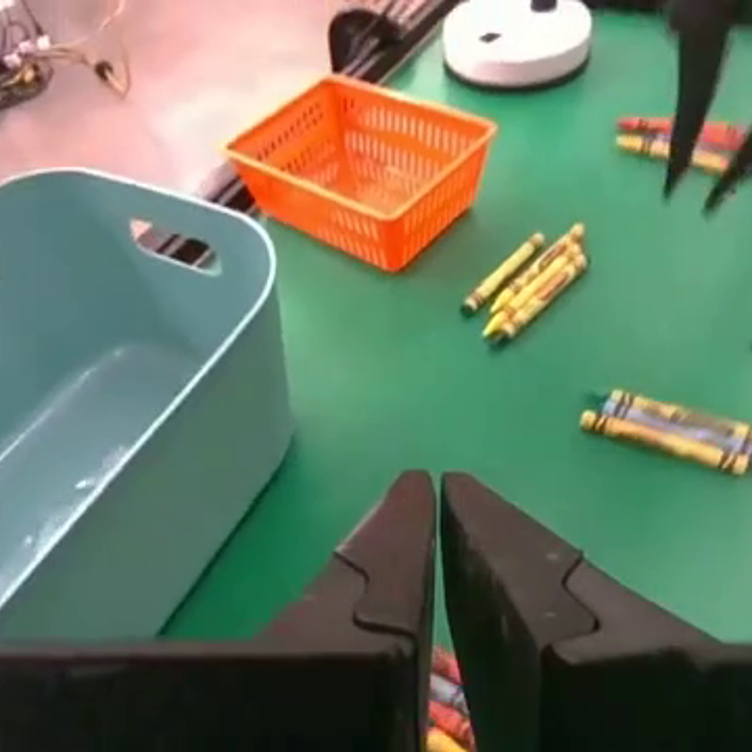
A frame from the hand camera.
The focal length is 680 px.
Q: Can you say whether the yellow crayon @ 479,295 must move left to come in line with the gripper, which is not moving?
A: Yes
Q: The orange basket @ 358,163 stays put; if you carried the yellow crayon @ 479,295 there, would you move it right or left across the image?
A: Left
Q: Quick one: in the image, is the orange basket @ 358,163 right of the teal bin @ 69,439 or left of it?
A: Right
